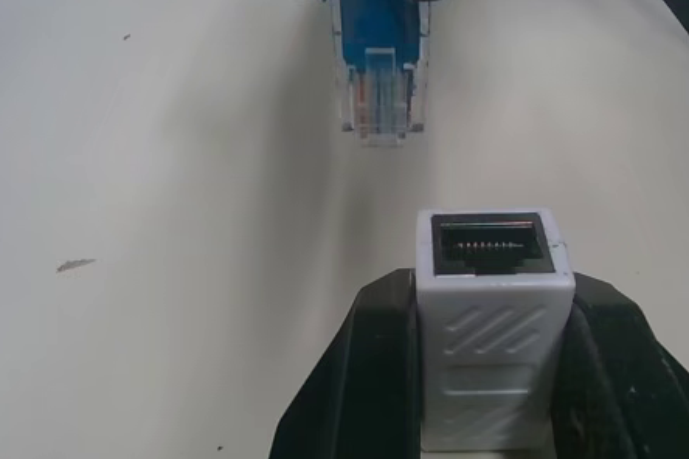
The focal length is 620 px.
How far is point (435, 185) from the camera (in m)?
0.142
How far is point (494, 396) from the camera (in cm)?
8.8
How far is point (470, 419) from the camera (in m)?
0.090
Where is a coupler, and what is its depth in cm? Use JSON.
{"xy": [492, 321], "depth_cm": 8.0}
